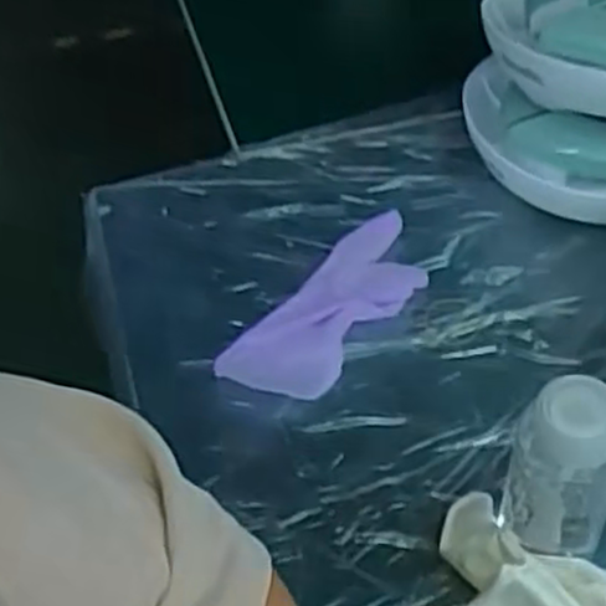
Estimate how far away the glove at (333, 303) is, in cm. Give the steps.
Endpoints: (218, 377), (396, 210)
Real size ≈ 18.2 cm
Size in pixels = sqrt((396 - 218)^2 + (377 - 210)^2) = 244 px
Focal length ≈ 950 px
Distance = focal length * real size / size in pixels = 950 * 18.2 / 244 = 70.9 cm
